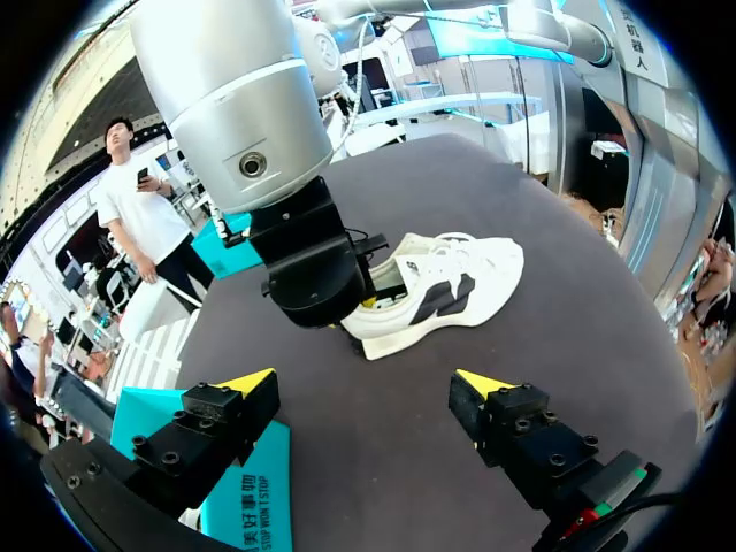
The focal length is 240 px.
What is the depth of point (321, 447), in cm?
25.5
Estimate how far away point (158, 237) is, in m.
0.979
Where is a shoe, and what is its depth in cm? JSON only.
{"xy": [458, 276], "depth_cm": 28.2}
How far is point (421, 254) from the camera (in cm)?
30.0
